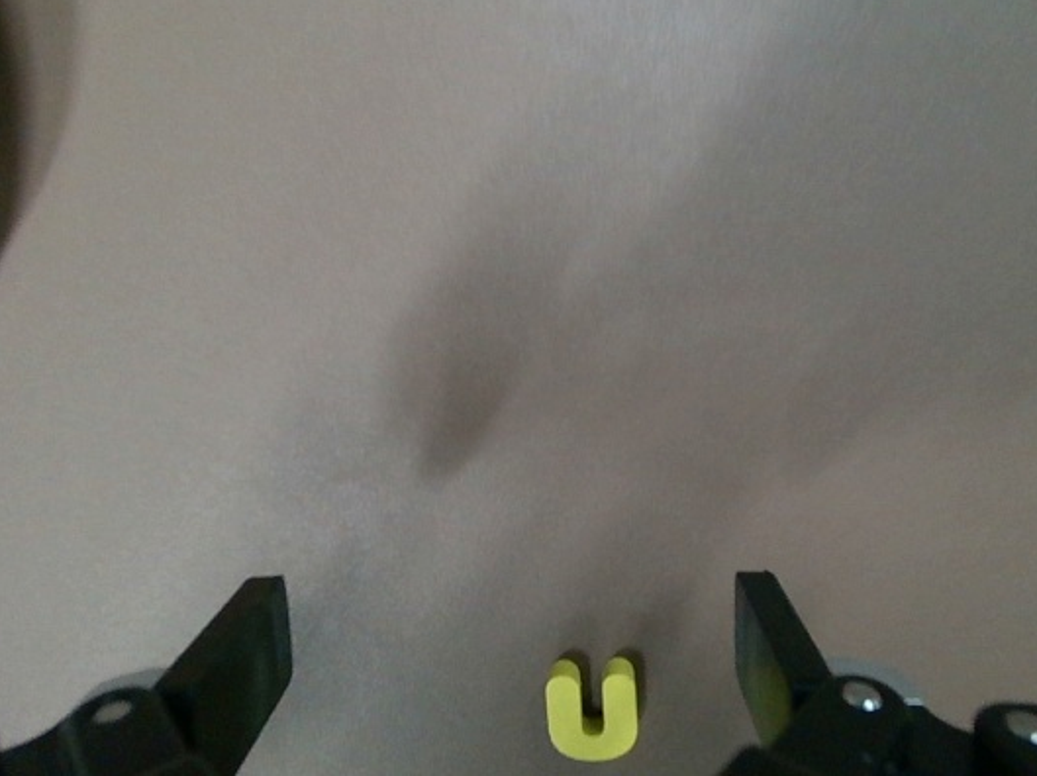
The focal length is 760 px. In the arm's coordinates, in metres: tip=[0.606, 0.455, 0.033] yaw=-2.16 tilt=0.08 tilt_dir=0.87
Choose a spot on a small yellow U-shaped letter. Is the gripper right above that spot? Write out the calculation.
Small yellow U-shaped letter: pixel (583, 737)
Where the gripper would land: (530, 524)
Error right in the image ≈ 0.014 m
Error up in the image ≈ -0.055 m
Image right, in the arm's axes = (cos(yaw), sin(yaw)) = (cos(-2.16), sin(-2.16)) = (-0.556, -0.831)
Image up, in the arm's axes = (-sin(yaw), cos(yaw)) = (0.831, -0.556)
Move = error right · image right + error up · image up = 0.014 · (-0.556, -0.831) + (-0.055) · (0.831, -0.556) = (-0.053, 0.019) m
Target = tip + move = (0.606, 0.455) + (-0.053, 0.019) = (0.553, 0.474) m
Length of the move = √((-0.053)² + 0.019²) = 0.056 m
Lined up (within 0.02 m)? 0.056 ≥ 0.02, so no
